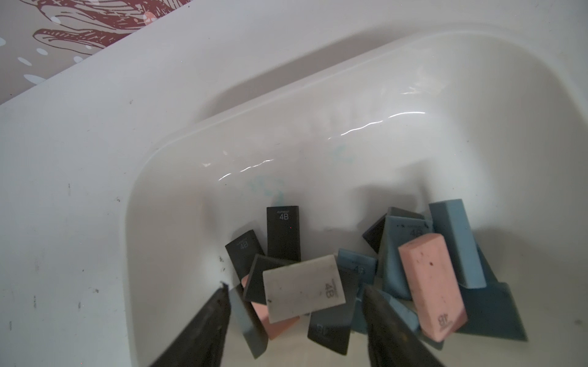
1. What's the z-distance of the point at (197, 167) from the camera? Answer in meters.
0.159 meters.
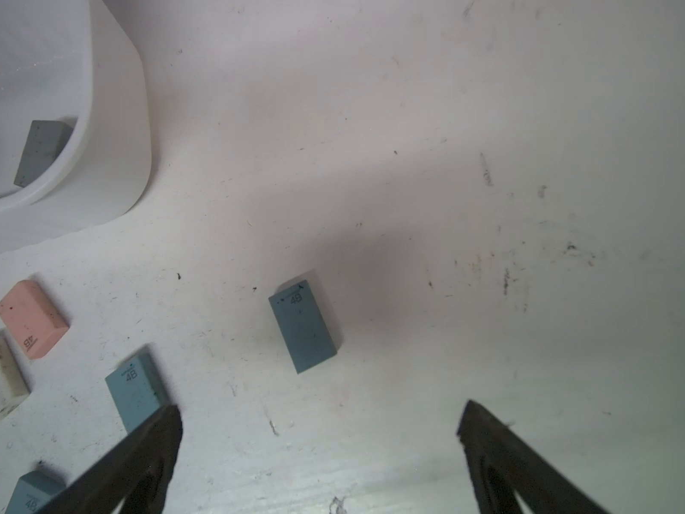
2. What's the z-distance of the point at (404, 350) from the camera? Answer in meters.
0.170 meters.
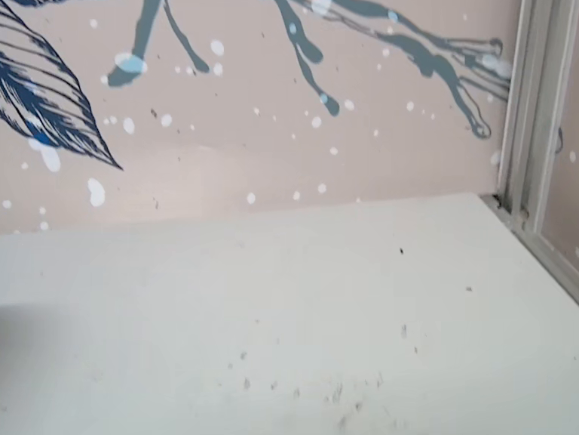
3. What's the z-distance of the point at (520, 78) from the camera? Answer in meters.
0.514 meters.
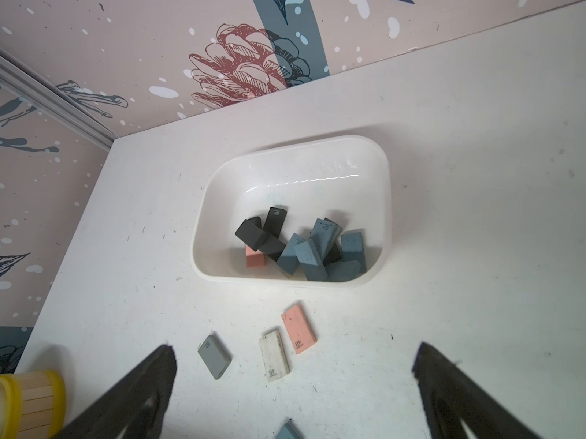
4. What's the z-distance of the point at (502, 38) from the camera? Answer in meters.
0.324 meters.
